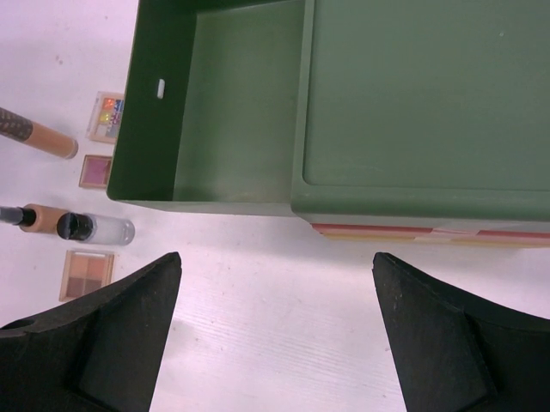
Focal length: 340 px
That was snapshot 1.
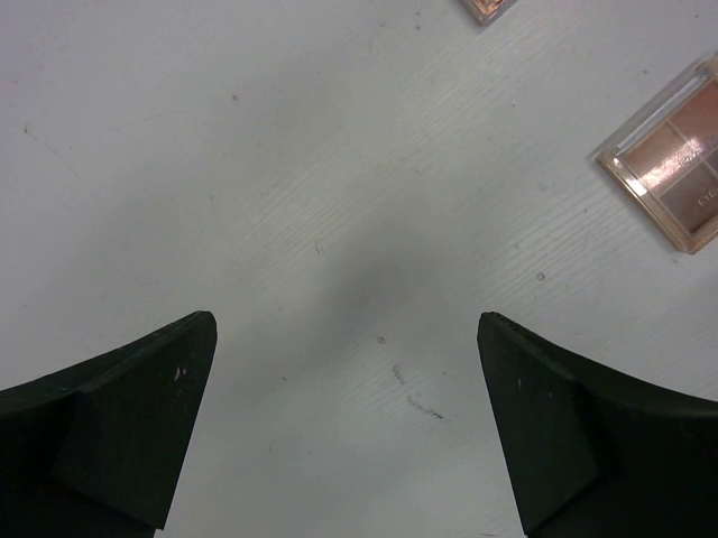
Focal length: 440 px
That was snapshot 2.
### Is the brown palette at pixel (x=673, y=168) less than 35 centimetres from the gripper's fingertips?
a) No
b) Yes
b) Yes

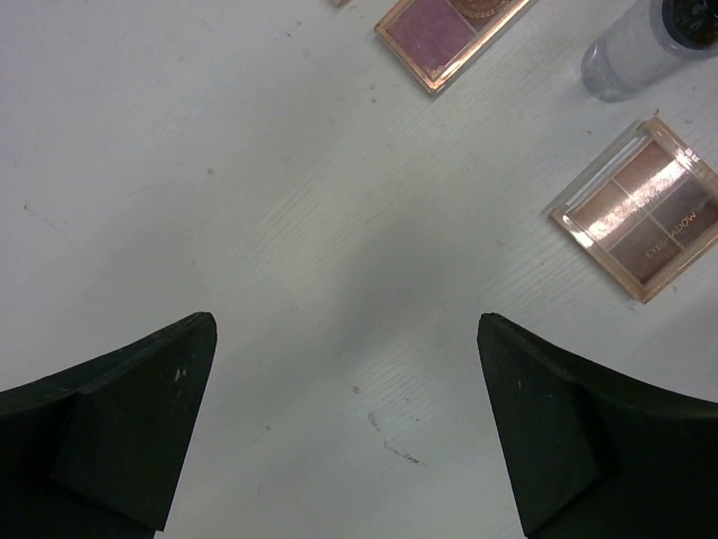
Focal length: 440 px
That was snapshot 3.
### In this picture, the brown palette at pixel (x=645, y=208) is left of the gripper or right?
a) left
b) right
b) right

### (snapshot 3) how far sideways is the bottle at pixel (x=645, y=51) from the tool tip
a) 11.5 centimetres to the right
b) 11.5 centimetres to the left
a) 11.5 centimetres to the right

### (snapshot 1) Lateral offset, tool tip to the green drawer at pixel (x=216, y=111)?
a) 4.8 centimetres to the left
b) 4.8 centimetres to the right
a) 4.8 centimetres to the left

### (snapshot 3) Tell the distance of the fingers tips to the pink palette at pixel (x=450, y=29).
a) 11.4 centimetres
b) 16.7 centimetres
b) 16.7 centimetres

